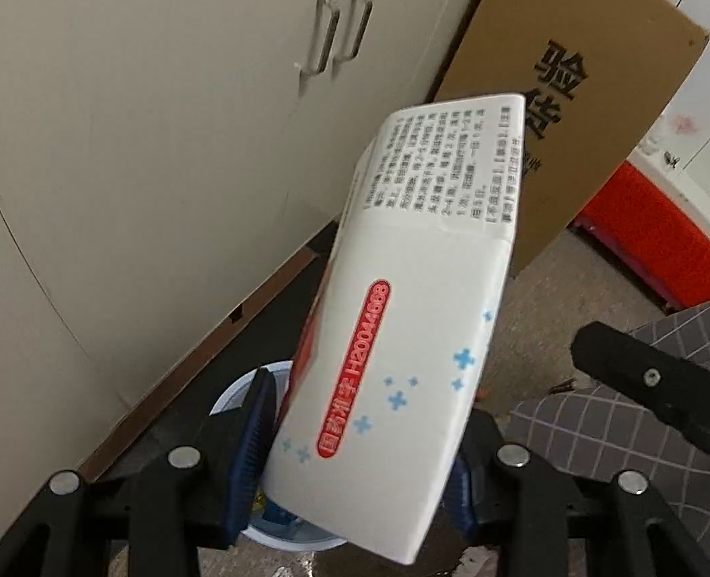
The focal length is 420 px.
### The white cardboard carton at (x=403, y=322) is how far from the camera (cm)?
8.2 cm

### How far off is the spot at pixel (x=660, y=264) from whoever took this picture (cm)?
114.8 cm

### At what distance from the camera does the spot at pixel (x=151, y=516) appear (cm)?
5.6 cm

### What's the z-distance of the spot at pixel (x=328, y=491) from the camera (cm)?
7.7 cm

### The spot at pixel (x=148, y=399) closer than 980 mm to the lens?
yes

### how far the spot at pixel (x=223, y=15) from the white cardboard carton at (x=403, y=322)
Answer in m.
0.309 m

